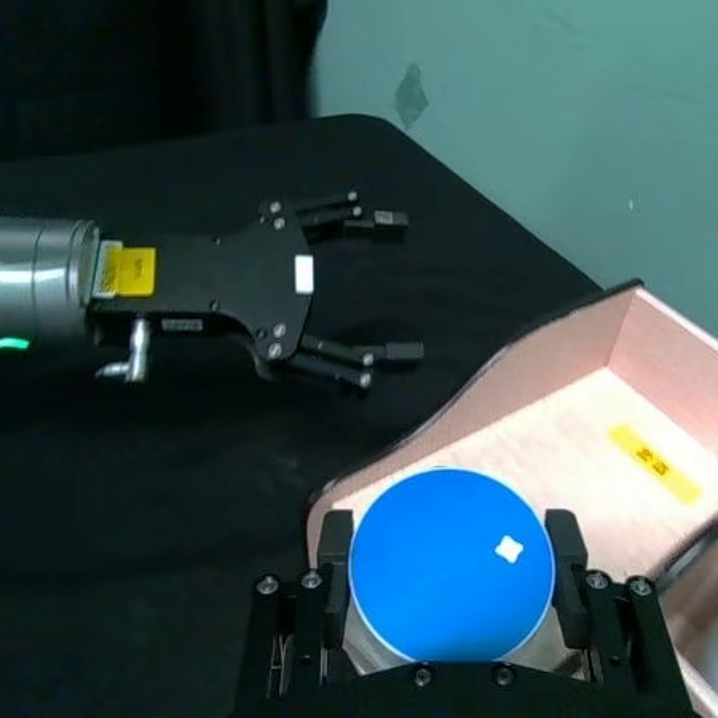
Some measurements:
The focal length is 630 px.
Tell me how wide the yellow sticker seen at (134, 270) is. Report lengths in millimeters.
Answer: roughly 22 millimeters
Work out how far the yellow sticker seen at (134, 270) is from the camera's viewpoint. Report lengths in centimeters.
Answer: roughly 28.1 centimeters
